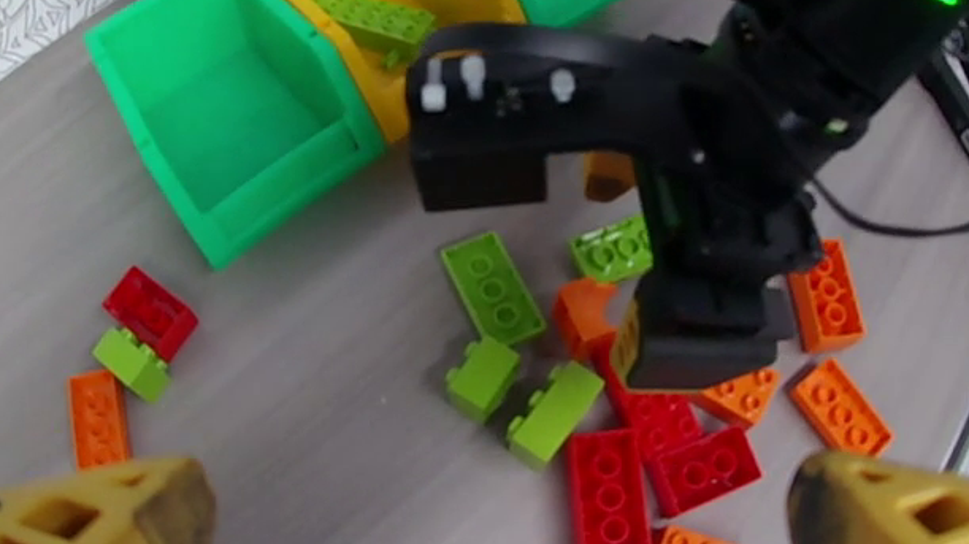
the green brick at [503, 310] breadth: 33 mm
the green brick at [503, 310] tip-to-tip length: 63 mm
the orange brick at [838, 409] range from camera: 302 mm
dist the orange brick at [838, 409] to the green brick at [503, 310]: 192 mm
